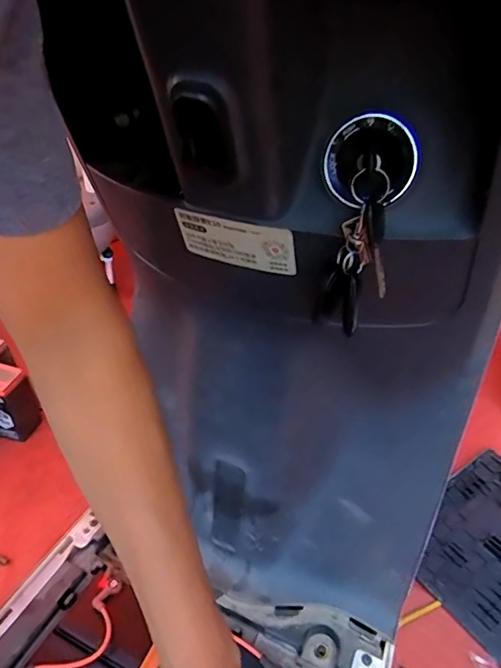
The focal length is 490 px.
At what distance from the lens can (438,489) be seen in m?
0.527

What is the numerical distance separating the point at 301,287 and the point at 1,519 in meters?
0.938

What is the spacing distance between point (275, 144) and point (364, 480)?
39.9cm

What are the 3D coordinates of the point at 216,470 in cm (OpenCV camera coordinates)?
(-3.7, 14.7, 52.7)

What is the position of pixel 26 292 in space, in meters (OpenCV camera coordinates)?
(-0.118, -0.022, 0.258)

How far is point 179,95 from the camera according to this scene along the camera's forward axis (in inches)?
10.87

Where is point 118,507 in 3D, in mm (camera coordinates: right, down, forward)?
(-72, 95, 267)

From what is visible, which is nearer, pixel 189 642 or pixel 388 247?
pixel 189 642

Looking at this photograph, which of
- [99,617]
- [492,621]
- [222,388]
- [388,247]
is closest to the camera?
[388,247]

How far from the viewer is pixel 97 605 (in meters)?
0.543

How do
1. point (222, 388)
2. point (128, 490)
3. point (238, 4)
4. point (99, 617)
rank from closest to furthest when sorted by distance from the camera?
point (238, 4), point (128, 490), point (222, 388), point (99, 617)

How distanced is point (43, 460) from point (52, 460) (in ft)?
0.089

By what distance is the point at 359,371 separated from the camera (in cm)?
49.9

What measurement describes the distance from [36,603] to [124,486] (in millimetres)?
413

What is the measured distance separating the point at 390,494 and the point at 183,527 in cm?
35.1

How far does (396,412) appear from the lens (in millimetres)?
525

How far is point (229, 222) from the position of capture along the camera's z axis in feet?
1.136

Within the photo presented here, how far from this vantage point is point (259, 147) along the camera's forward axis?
29.3cm

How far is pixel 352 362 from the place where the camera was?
48.7cm

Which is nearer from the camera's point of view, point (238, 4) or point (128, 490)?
point (238, 4)

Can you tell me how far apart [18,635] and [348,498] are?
0.387m

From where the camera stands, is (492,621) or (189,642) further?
(492,621)

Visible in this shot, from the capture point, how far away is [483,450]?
107.3 centimetres
